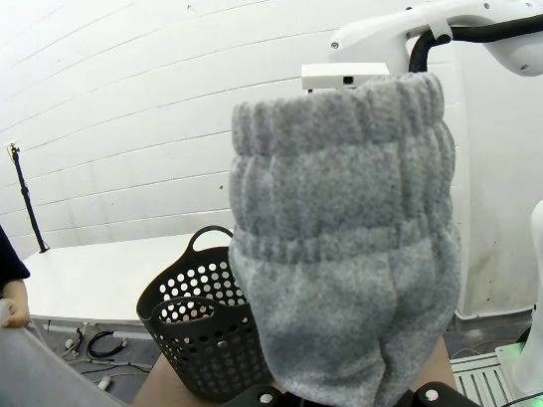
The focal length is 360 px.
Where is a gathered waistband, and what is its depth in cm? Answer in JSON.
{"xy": [347, 171], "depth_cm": 7.0}
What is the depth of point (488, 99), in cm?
136.7
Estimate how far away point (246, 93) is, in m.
1.580
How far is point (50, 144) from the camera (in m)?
1.781
